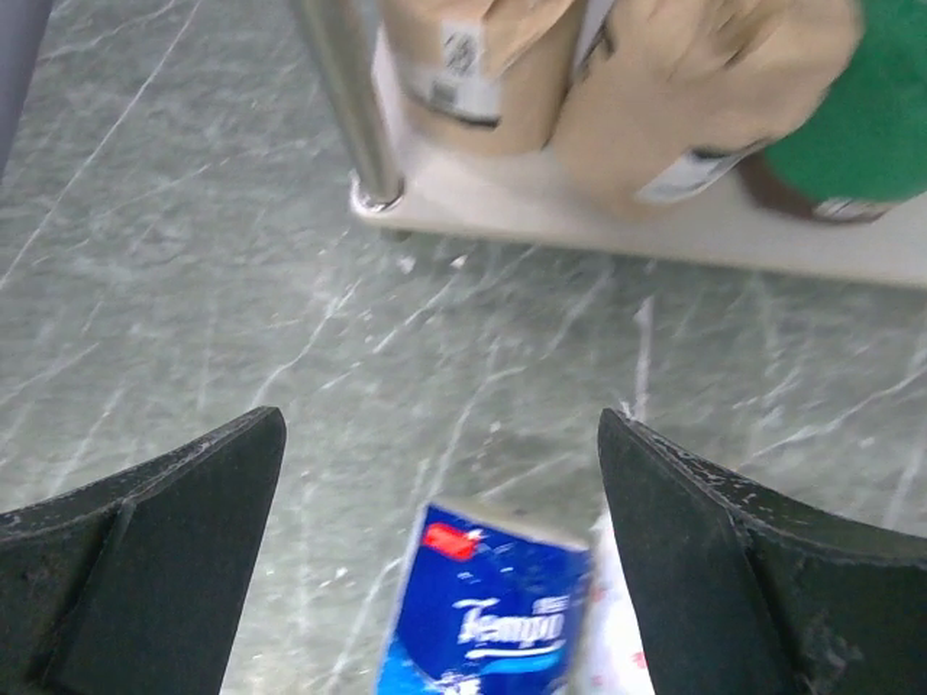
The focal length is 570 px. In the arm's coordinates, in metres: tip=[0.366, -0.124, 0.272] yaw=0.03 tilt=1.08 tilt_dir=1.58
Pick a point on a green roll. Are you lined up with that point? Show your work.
Green roll: pixel (868, 102)
Where the gripper would land, going straight down: (458, 452)
Gap right in the picture ≈ 0.187 m
Gap up in the picture ≈ 0.152 m
Picture right, in the arm's axes = (cos(yaw), sin(yaw)) = (cos(0.03), sin(0.03)) = (1.000, 0.030)
Picture up, in the arm's axes = (-sin(yaw), cos(yaw)) = (-0.030, 1.000)
Move = gap right × picture right + gap up × picture up = 0.187 × (1.000, 0.030) + 0.152 × (-0.030, 1.000) = (0.182, 0.158) m
New position = tip + move = (0.366, -0.124) + (0.182, 0.158) = (0.548, 0.034) m
Length of the move = √(0.182² + 0.158²) = 0.241 m
Lined up (within 0.02 m)? 0.241 ≥ 0.02, so no
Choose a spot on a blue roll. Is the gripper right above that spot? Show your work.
Blue roll: pixel (487, 623)
Where the gripper would land, going straight down: (458, 452)
Gap right in the picture ≈ 0.014 m
Gap up in the picture ≈ -0.087 m
Picture right, in the arm's axes = (cos(yaw), sin(yaw)) = (cos(0.03), sin(0.03)) = (1.000, 0.030)
Picture up, in the arm's axes = (-sin(yaw), cos(yaw)) = (-0.030, 1.000)
Move = gap right × picture right + gap up × picture up = 0.014 × (1.000, 0.030) + (-0.087) × (-0.030, 1.000) = (0.017, -0.087) m
New position = tip + move = (0.366, -0.124) + (0.017, -0.087) = (0.383, -0.211) m
Length of the move = √(0.017² + (-0.087)²) = 0.089 m
Lined up (within 0.02 m)? 0.089 ≥ 0.02, so no
